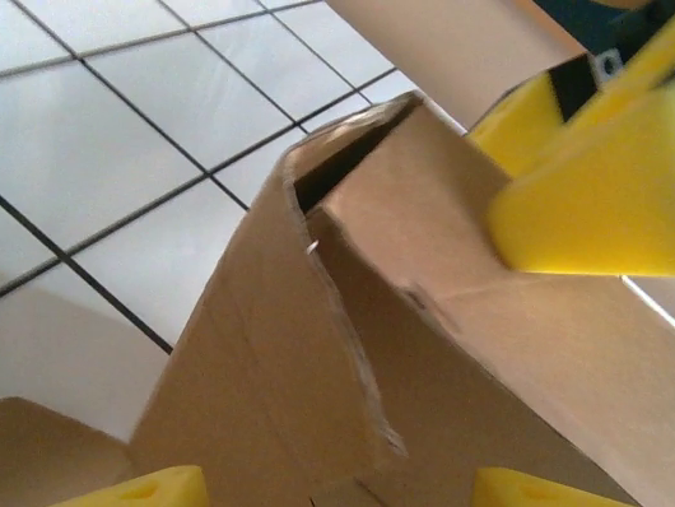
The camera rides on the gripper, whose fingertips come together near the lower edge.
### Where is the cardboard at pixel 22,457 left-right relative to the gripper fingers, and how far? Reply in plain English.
About 4.2 inches left, I think.

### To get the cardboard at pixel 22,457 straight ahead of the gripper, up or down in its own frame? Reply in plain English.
Shift down.

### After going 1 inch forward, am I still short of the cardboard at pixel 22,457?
Yes

